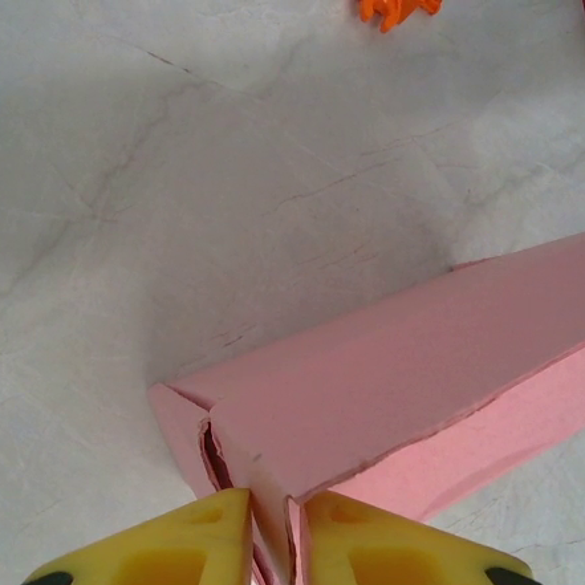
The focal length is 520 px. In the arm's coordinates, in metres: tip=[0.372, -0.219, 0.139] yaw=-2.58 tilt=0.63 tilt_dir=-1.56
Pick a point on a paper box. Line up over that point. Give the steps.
Paper box: pixel (399, 405)
Where the gripper would land: (276, 517)
Offset right in the picture ~ 0.018 m
Offset up in the picture ~ 0.021 m
Picture right, in the arm's axes = (cos(yaw), sin(yaw)) = (cos(-2.58), sin(-2.58)) = (-0.846, -0.533)
Picture up, in the arm's axes = (-sin(yaw), cos(yaw)) = (0.533, -0.846)
Move = offset right * picture right + offset up * picture up = 0.018 * (-0.846, -0.533) + 0.021 * (0.533, -0.846) = (-0.004, -0.027) m
Goal = tip + move = (0.372, -0.219) + (-0.004, -0.027) = (0.368, -0.246) m
Distance to move = sqrt((-0.004)**2 + (-0.027)**2) = 0.027 m
Already lined up (within 0.02 m)? 0.027 >= 0.02, so no
